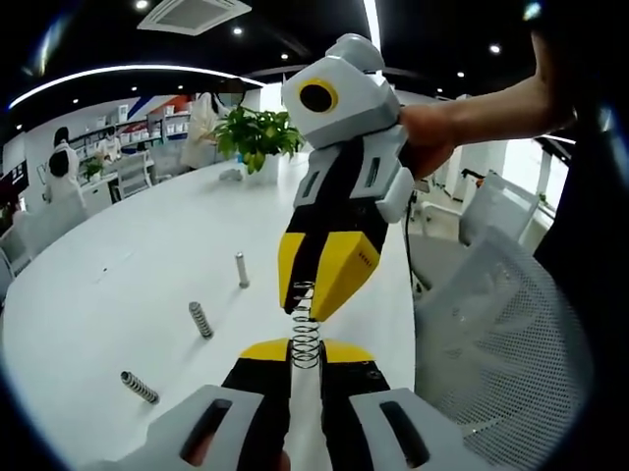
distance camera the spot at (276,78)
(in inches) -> I'd say 177.0 in.
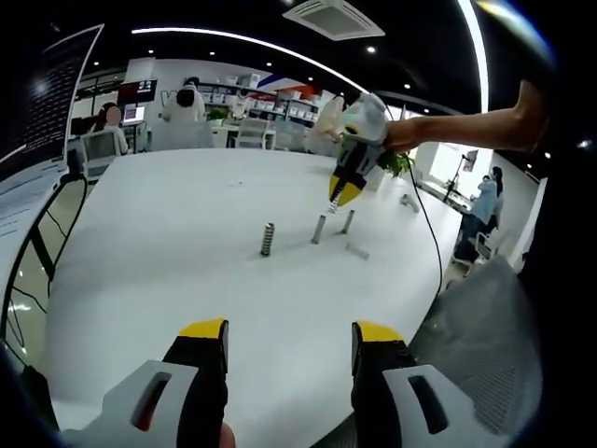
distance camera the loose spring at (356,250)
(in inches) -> I'd say 15.6 in.
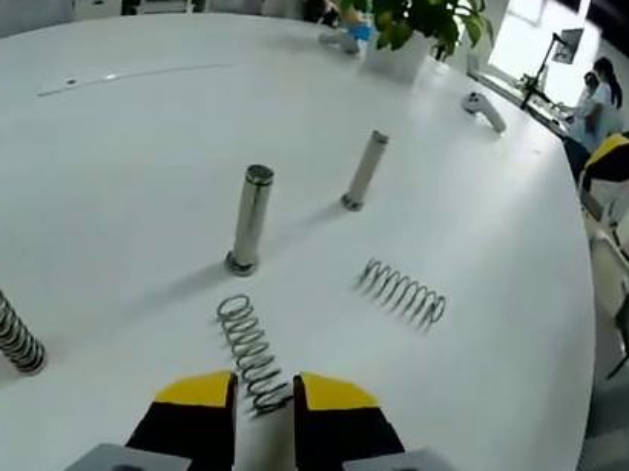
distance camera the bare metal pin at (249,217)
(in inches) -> I'd say 5.4 in.
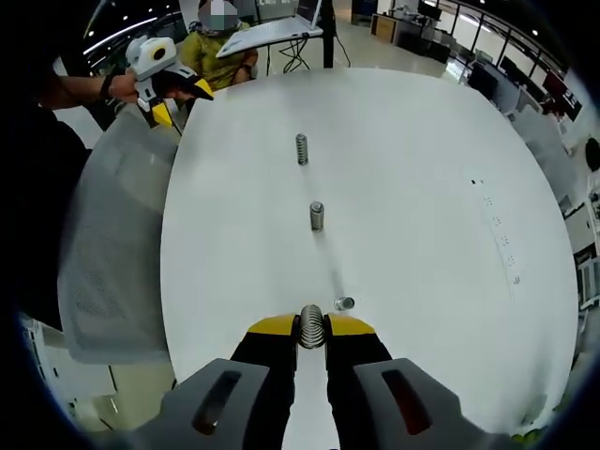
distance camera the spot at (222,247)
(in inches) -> I'd say 10.1 in.
